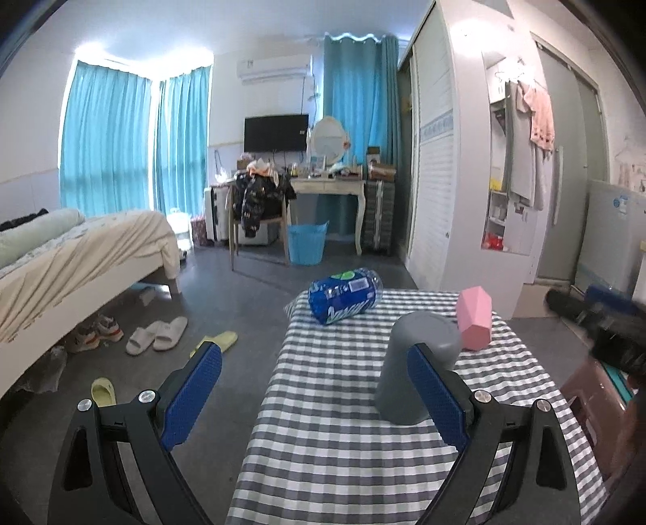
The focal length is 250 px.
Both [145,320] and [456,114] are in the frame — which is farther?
[145,320]

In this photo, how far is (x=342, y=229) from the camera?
8.758ft

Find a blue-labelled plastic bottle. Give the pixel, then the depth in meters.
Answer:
(345, 295), 0.366 meters

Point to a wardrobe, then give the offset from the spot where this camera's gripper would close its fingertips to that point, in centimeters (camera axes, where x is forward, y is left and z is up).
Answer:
[452, 162], offset (90.8, -71.3, 62.4)

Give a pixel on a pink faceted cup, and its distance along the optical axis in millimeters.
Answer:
(475,319), 296 millimeters

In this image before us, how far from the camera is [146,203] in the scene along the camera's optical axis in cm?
280.1

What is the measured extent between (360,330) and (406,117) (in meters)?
2.614

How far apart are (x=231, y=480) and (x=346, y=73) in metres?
3.254

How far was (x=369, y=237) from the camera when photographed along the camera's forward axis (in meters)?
2.332

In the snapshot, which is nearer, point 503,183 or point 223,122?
point 503,183

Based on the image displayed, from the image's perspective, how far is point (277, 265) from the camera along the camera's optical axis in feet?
6.701

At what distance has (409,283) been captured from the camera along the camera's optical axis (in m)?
1.760

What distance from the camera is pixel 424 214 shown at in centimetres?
160.1

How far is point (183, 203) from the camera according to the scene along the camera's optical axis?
9.769 ft

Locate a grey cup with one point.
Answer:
(399, 374)

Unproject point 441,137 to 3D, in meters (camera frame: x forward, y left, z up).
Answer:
(1.171, -0.755, 0.827)

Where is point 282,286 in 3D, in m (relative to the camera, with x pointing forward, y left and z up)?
(1.680, 0.219, -0.065)

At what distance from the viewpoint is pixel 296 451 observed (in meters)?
0.185

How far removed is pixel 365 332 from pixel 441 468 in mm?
231

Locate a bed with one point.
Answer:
(81, 259)

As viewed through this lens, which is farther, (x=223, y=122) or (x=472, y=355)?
(x=223, y=122)

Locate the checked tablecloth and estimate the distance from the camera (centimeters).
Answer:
(343, 424), 21.4 centimeters

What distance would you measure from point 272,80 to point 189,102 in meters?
1.235
